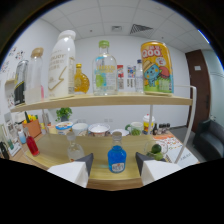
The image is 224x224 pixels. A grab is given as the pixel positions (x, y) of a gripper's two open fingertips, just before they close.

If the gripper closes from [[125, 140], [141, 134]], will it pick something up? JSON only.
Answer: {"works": false, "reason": "misses"}

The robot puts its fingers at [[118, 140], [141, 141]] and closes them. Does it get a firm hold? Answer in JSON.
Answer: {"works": false, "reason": "slips"}

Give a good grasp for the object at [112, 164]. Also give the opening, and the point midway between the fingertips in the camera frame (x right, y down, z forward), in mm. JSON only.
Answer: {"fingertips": [[105, 148], [127, 148]], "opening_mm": 43, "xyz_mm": [9, 70, 161]}

